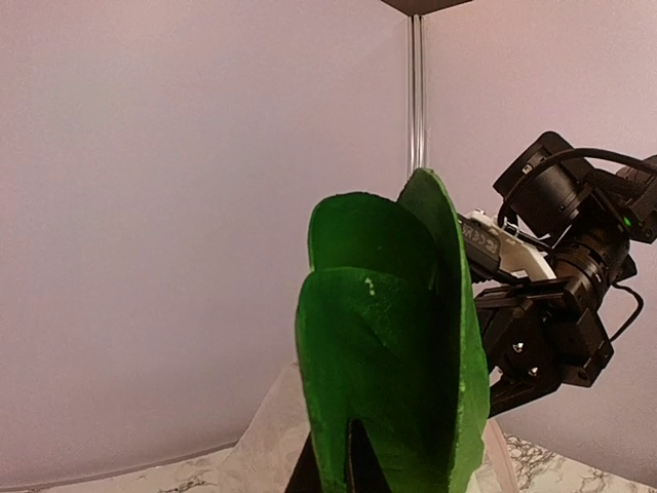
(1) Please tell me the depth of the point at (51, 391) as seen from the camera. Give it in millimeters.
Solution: 377
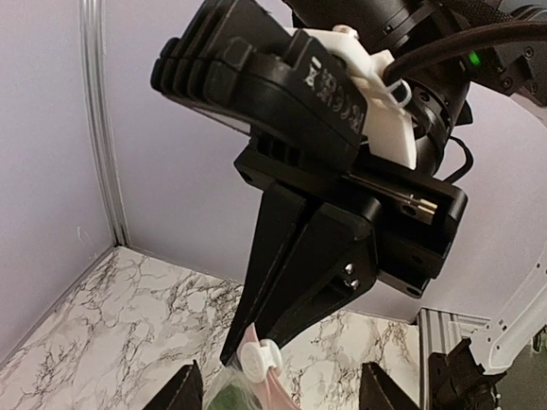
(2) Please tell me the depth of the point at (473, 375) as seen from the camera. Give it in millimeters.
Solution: 321
